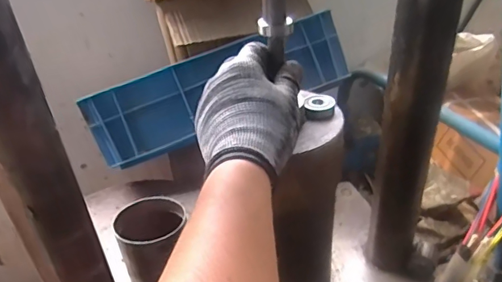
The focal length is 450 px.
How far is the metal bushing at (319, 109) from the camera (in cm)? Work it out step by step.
Edges: (302, 107), (335, 107)
Real size ~ 3.5 cm
Size in pixels = 335 - 302 = 33 px
Distance from the camera = focal length * real size / size in pixels = 450 * 3.5 / 33 = 47.7 cm
